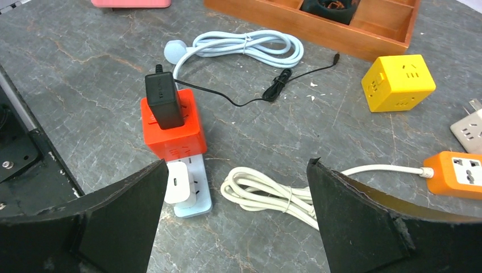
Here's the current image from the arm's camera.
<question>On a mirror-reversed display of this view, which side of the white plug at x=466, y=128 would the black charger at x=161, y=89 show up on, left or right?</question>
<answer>Right</answer>
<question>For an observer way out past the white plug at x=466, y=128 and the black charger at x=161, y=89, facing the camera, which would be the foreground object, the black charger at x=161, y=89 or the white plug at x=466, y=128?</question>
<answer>The white plug</answer>
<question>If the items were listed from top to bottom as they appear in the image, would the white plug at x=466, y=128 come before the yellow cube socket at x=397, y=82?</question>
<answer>No</answer>
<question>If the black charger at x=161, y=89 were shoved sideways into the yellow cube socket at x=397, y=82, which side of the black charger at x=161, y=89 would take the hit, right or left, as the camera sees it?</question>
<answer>Right</answer>
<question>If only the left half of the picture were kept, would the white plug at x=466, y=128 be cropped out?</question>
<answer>Yes</answer>
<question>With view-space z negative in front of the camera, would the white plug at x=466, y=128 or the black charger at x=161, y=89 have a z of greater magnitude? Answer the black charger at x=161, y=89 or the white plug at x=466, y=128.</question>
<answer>The white plug</answer>
